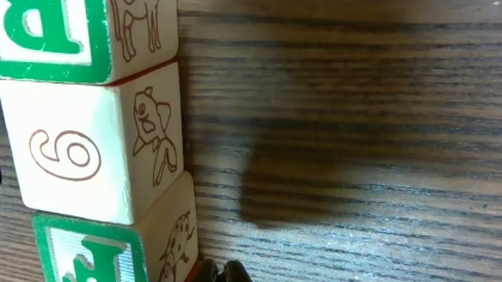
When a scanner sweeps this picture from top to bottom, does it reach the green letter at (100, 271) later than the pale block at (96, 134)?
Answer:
yes
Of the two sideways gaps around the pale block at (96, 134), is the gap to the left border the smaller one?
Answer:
yes
